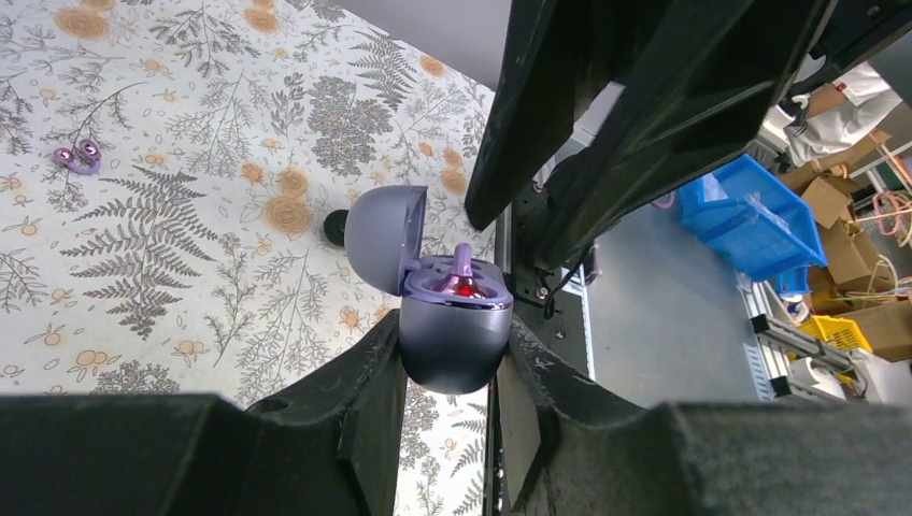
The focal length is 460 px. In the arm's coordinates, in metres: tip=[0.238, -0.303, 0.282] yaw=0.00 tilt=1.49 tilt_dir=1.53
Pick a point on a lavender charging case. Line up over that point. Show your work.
Lavender charging case: at (454, 327)
Where the gripper would land: (289, 468)
Offset right in the image ≈ -0.018 m, ignoring height (the point only appears right of the landing spot because of the viewpoint)
Offset up in the image ≈ -0.023 m, ignoring height (the point only appears above the landing spot because of the viewpoint)
Image right, in the arm's axes = (cos(yaw), sin(yaw)) = (cos(0.00), sin(0.00)) = (1.000, 0.000)
Image up, in the arm's axes = (-sin(yaw), cos(yaw)) = (0.000, 1.000)
Move = offset right · image right + offset up · image up = -0.018 · (1.000, 0.000) + (-0.023) · (0.000, 1.000) = (-0.018, -0.023) m
Goal = tip + move = (0.238, -0.303) + (-0.018, -0.023) = (0.220, -0.326) m
Length of the move = √((-0.018)² + (-0.023)²) = 0.029 m
Lined up before the move (within 0.02 m)? 0.029 ≥ 0.02, so no
